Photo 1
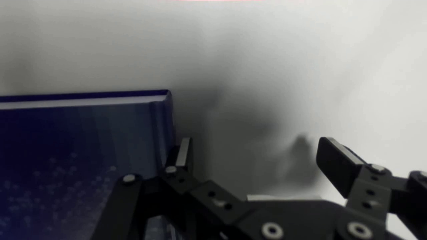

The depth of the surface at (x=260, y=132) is 17 centimeters.
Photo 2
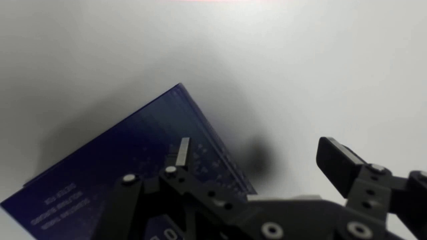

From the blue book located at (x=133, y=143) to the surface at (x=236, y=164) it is 10 centimeters.
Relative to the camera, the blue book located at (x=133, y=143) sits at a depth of 21 centimeters.
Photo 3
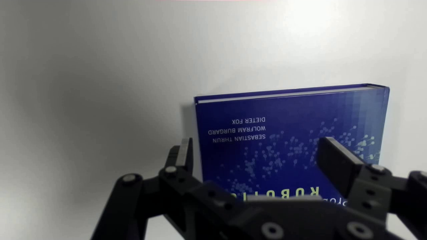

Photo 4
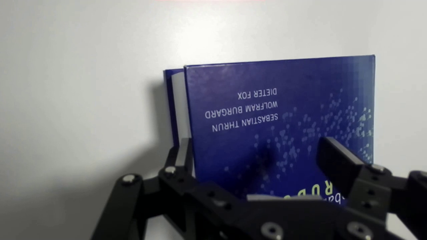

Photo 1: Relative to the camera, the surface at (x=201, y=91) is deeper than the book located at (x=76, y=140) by 3 centimeters.
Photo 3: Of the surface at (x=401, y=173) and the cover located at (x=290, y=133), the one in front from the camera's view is the cover located at (x=290, y=133).
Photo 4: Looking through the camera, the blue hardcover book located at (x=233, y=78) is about 16 centimeters away.
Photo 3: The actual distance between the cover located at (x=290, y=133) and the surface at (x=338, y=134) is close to 5 centimeters.
